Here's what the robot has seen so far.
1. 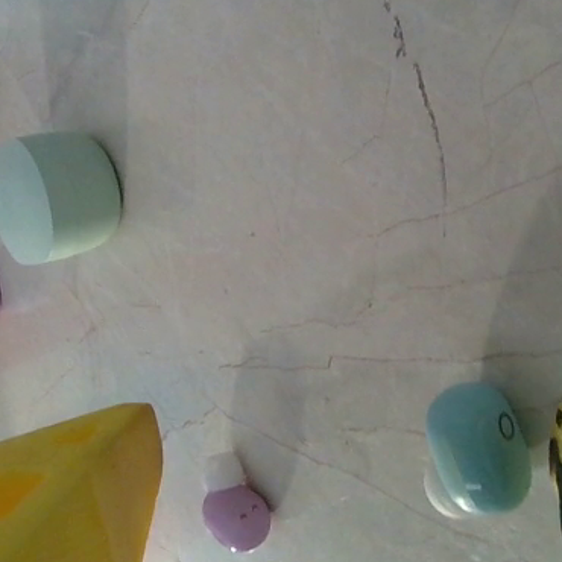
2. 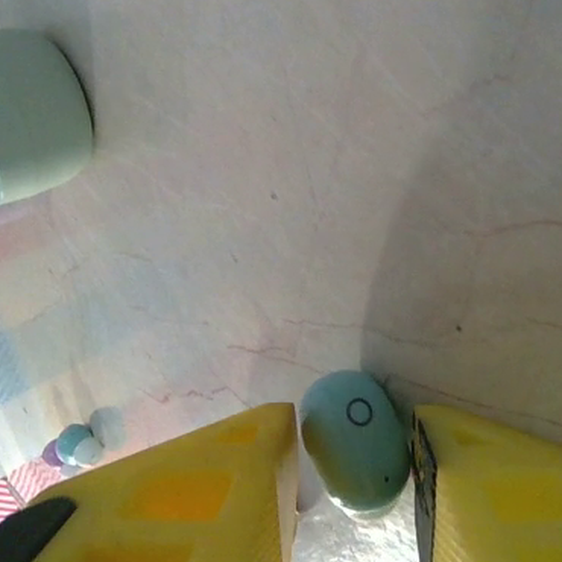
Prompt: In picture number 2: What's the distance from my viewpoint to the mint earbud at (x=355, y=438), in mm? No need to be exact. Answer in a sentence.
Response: That's 90 millimetres.

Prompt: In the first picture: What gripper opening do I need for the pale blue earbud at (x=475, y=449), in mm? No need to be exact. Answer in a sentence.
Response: I'd estimate 15 millimetres.

